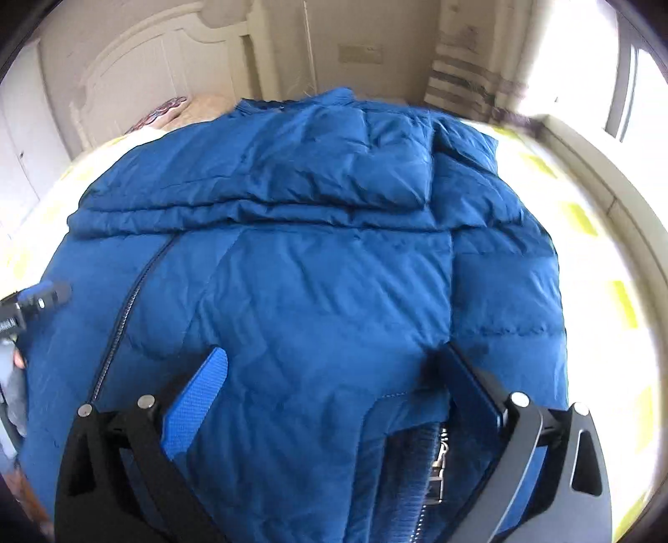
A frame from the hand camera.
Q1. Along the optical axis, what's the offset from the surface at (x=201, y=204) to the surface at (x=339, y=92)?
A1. ~13.9 cm

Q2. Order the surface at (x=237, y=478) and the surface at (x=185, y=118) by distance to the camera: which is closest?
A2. the surface at (x=237, y=478)

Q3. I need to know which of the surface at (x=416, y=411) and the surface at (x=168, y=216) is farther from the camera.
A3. the surface at (x=168, y=216)

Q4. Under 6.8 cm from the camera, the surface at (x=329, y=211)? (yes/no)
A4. no

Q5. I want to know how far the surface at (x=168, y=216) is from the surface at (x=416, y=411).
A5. ~20.0 cm

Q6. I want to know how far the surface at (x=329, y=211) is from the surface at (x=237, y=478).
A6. ~14.9 cm

